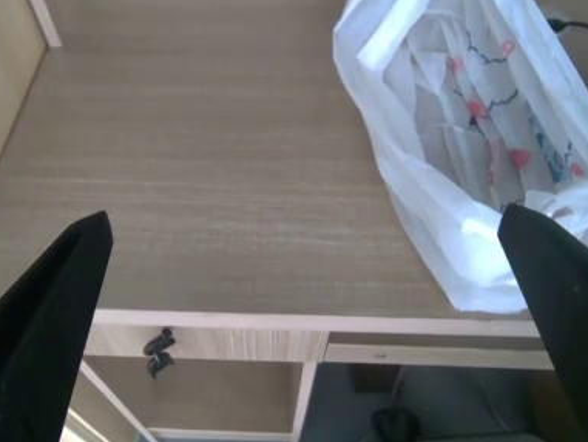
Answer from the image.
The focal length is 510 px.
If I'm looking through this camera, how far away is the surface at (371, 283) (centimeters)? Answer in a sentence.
Looking through the camera, the surface at (371, 283) is about 39.8 cm away.
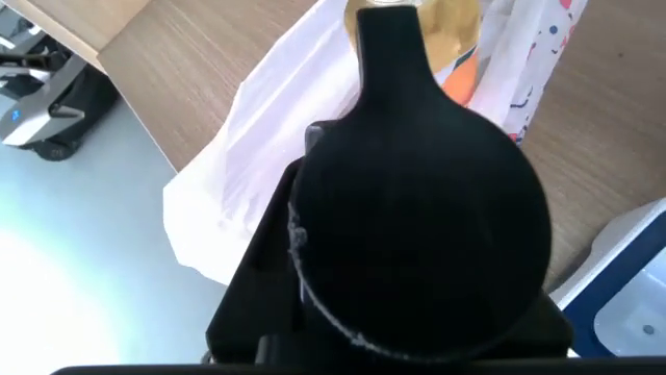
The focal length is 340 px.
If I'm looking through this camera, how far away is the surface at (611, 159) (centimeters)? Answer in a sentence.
Looking through the camera, the surface at (611, 159) is about 22.6 cm away.
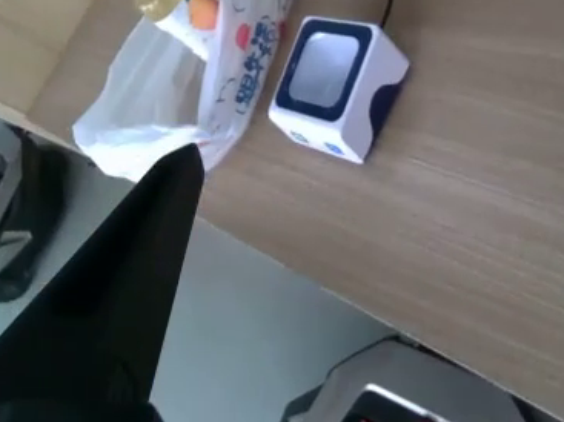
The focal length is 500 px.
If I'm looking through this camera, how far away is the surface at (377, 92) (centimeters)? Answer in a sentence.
Looking through the camera, the surface at (377, 92) is about 42.1 cm away.
